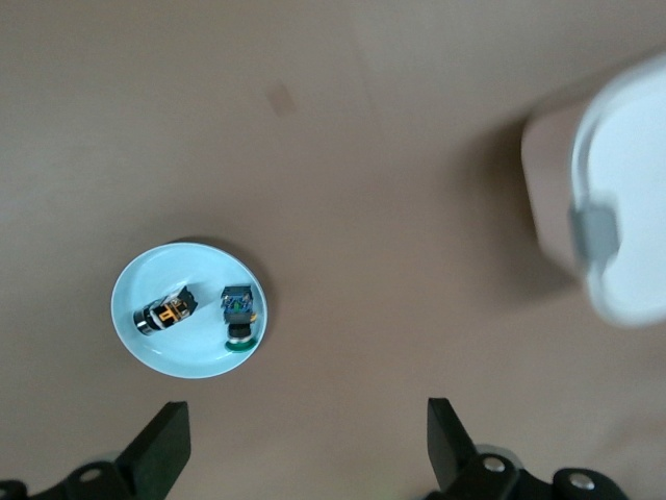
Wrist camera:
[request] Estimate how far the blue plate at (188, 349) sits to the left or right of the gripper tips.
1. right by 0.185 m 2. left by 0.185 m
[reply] 2. left by 0.185 m
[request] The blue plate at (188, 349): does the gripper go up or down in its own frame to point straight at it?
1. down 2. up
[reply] 1. down
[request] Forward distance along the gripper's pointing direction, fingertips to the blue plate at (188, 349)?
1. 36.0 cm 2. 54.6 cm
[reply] 1. 36.0 cm
